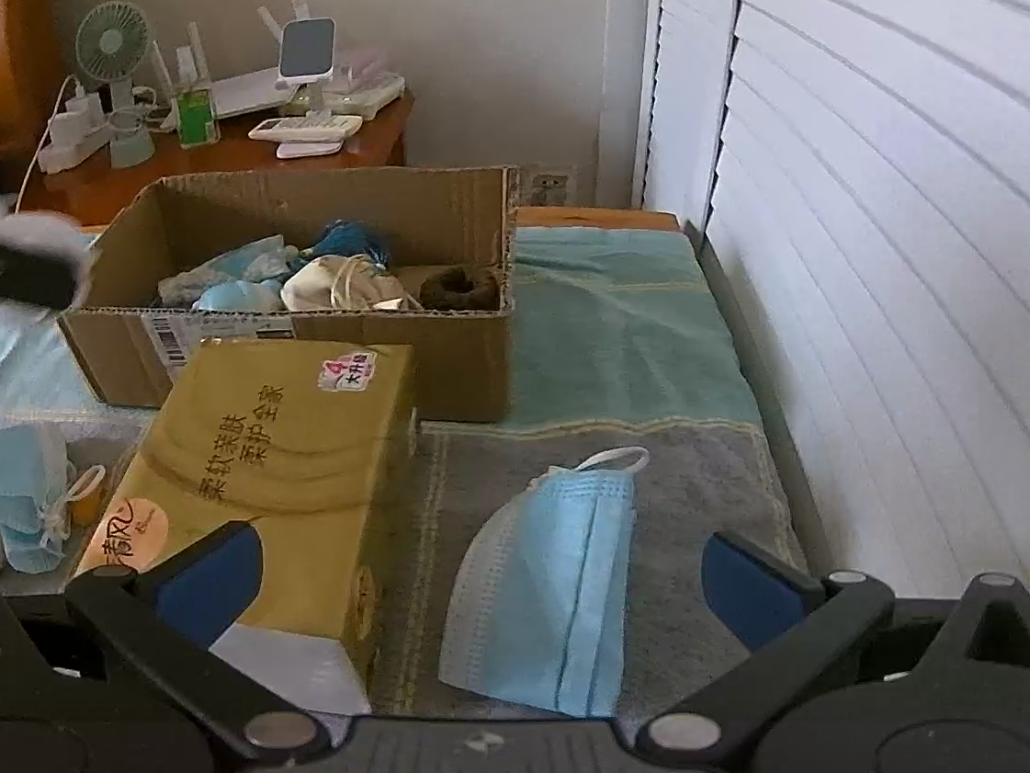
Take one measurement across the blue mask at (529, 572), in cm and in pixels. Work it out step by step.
Physical size ≈ 5.4 cm
Endpoints: (462, 565), (628, 584)
Size in pixels = √((628 − 462)² + (584 − 565)²) = 167 px
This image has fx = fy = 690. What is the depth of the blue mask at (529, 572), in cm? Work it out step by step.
Distance = focal length × physical size / size in pixels = 690 × 5.4 / 167 = 22.3 cm
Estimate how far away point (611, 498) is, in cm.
22.2
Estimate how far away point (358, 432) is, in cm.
22.9
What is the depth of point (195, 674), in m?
0.064
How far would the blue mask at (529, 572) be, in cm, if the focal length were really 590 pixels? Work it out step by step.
Distance = focal length × physical size / size in pixels = 590 × 5.4 / 167 = 19.1 cm
